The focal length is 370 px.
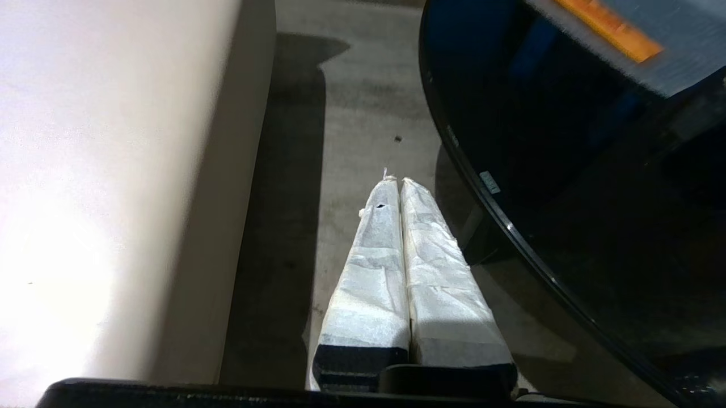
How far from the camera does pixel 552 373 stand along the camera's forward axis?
0.700 metres

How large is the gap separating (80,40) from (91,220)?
0.215 meters

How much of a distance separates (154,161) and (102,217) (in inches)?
2.54

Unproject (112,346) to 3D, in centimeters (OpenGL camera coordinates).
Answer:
(-17.8, -9.7, -25.9)

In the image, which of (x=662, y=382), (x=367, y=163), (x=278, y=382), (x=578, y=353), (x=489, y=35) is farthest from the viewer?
(x=367, y=163)

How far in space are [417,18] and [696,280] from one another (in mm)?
1152

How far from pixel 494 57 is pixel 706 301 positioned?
13.26 inches

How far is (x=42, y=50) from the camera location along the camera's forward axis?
1.191ft

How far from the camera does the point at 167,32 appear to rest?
401 mm

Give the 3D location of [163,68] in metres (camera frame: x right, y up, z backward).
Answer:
(-0.206, 0.147, -0.377)

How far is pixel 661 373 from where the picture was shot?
0.930ft

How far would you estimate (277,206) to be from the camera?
811mm

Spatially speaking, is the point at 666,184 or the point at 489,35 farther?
the point at 489,35

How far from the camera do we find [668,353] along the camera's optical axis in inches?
11.48

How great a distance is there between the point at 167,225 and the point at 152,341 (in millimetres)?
93

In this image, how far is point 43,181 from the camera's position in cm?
30.0

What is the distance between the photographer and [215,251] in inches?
16.66

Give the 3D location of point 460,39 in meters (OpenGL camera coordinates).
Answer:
(0.125, 0.220, -0.472)

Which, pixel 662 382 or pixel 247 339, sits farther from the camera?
pixel 247 339

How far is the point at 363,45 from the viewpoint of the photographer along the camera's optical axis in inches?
44.82

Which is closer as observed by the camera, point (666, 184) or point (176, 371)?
point (176, 371)

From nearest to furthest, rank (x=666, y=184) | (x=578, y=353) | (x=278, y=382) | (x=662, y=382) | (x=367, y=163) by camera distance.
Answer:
(x=662, y=382)
(x=666, y=184)
(x=278, y=382)
(x=578, y=353)
(x=367, y=163)

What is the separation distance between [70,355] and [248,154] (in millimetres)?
364
